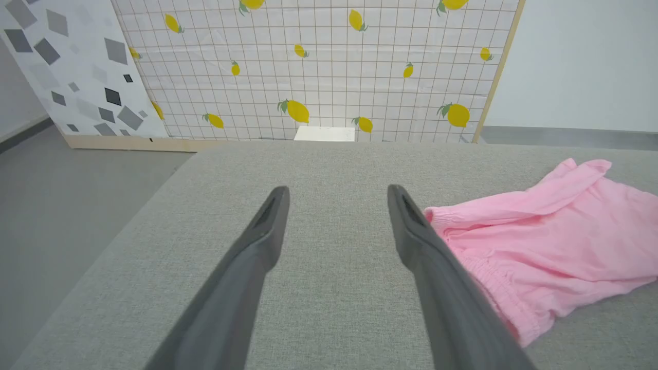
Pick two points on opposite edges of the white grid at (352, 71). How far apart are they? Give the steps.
Actual size ≈ 124.6 cm
Edge pixels: (140, 71), (495, 71)
Apparent size = 495 − 140 = 355 px
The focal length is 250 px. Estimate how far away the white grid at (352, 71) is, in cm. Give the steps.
Distance from the camera = focal length × actual size ÷ apparent size = 250 × 124.6 ÷ 355 = 87.7 cm
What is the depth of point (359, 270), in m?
0.251
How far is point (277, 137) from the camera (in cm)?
103.4
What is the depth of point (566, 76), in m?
0.953
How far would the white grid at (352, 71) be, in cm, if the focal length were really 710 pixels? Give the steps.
Distance from the camera = focal length × actual size ÷ apparent size = 710 × 124.6 ÷ 355 = 249.2 cm
